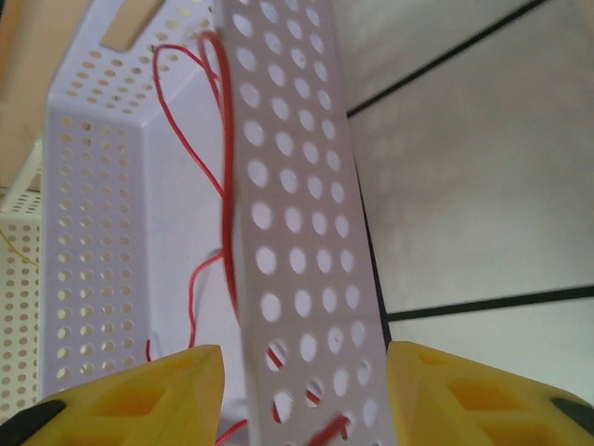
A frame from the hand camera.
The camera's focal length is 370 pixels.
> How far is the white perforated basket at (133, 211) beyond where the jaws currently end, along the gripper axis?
The white perforated basket at (133, 211) is 222mm ahead.
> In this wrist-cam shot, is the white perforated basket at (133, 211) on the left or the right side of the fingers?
That's left.
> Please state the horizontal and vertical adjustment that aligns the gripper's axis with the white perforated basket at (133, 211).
It's 145mm to the left and 57mm down in the gripper's frame.
